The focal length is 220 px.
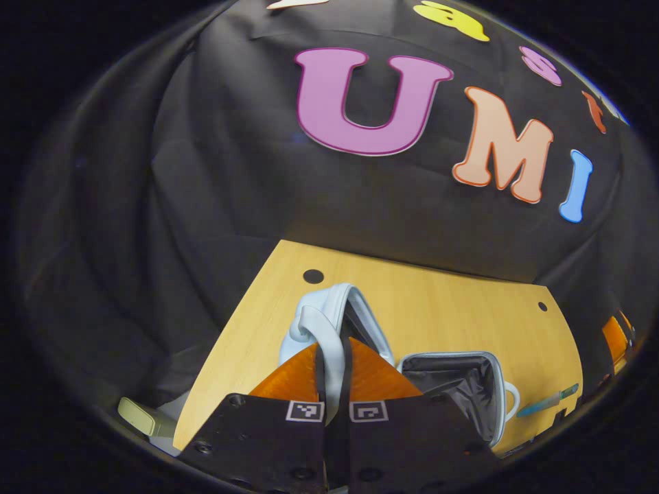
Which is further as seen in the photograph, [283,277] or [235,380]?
[283,277]

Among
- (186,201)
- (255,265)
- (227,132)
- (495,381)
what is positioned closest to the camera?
(495,381)

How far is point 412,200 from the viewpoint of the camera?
0.49m

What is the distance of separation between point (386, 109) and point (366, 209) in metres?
0.28

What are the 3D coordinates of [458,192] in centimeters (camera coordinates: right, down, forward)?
(30.8, -15.1, 44.7)

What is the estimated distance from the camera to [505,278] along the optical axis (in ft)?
1.94

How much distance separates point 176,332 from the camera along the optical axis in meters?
0.62

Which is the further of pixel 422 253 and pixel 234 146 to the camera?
pixel 422 253

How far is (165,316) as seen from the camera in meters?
0.57

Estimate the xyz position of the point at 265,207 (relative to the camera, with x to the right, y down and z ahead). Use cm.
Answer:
(-18.0, -12.6, 58.7)

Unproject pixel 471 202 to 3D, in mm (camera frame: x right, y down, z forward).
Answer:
(353, -128, 455)

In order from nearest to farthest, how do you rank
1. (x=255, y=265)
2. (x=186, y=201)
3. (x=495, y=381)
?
(x=495, y=381) < (x=186, y=201) < (x=255, y=265)

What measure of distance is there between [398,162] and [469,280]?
1.564 feet

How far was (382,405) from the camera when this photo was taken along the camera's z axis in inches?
2.37

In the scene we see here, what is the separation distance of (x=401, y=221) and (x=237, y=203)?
0.46m

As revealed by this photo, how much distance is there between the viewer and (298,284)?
1.730 ft

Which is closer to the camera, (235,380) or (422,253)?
(235,380)

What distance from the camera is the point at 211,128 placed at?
42.5 cm

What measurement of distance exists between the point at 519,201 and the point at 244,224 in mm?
800

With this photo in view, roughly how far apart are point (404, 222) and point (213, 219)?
547 millimetres

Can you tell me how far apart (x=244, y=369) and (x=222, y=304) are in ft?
1.81

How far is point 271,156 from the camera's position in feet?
1.57

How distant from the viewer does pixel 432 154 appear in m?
0.40
